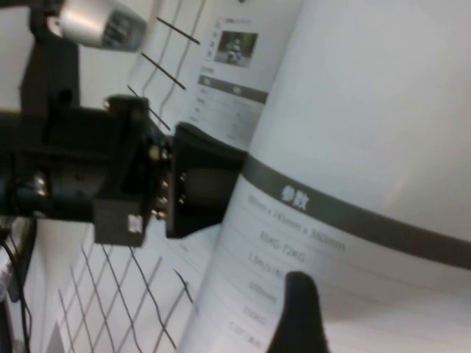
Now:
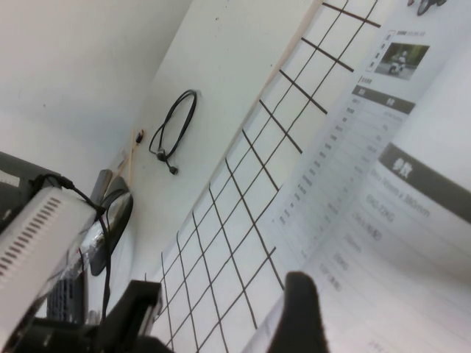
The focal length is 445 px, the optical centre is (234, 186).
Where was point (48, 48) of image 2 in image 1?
out of view
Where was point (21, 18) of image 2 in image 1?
out of view
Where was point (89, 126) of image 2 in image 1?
out of view
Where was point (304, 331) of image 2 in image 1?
on the gripper
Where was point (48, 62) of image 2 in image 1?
out of view
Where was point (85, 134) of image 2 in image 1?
out of view
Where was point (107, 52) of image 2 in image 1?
out of view
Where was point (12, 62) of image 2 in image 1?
out of view
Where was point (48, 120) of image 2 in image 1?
out of view
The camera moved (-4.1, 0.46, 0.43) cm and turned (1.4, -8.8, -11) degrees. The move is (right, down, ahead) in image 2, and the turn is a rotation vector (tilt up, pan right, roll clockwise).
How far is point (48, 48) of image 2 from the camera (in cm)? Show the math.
In image 1: out of view, so can't triangulate
Depth by eye ≈ 83.6 cm
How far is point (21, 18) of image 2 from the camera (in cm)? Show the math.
In image 1: out of view, so can't triangulate
Depth by eye ≈ 79.4 cm
